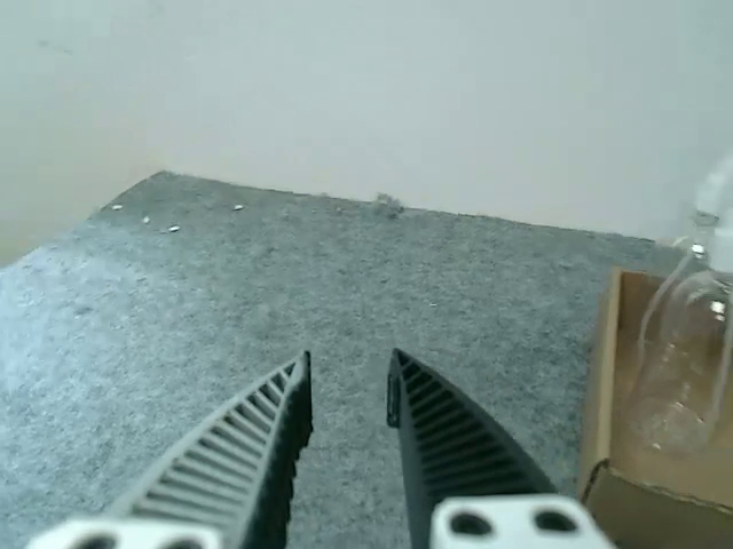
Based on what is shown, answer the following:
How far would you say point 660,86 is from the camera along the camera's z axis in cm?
38.7

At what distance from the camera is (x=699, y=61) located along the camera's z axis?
36.6cm

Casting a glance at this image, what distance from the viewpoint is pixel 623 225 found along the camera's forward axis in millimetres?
461

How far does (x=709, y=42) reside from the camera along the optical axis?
357 mm

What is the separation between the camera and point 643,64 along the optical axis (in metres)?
0.384

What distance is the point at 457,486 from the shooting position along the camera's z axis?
0.085 meters

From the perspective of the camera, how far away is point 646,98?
0.397 m

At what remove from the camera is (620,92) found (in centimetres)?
40.2

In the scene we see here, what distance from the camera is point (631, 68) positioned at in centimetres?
38.9
